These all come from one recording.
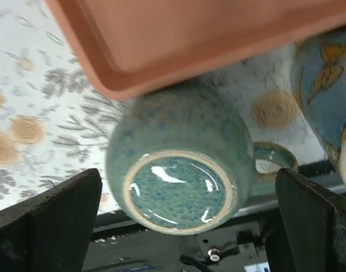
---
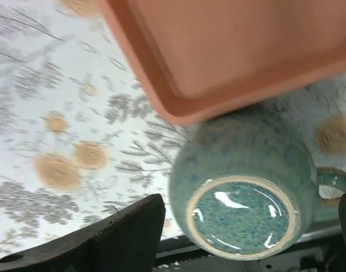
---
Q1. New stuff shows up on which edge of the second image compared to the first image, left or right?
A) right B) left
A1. B) left

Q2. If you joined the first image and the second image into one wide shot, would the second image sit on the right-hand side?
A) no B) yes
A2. A) no

